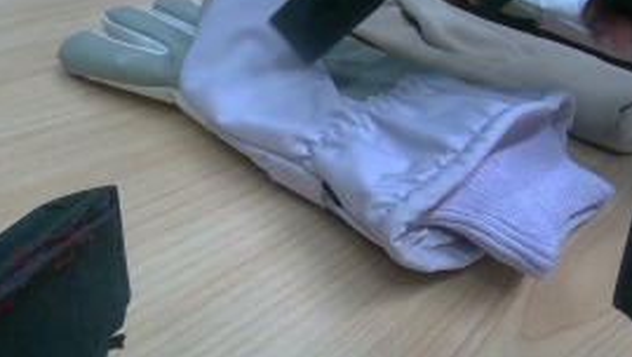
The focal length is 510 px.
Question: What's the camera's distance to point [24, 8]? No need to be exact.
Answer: Point [24, 8] sits about 36 centimetres away.

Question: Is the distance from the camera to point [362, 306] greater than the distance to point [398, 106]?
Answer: No.

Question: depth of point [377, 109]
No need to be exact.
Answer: Estimated at 19 centimetres.

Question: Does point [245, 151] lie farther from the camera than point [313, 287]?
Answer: Yes.

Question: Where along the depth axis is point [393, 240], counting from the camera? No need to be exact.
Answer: The depth is 15 centimetres.

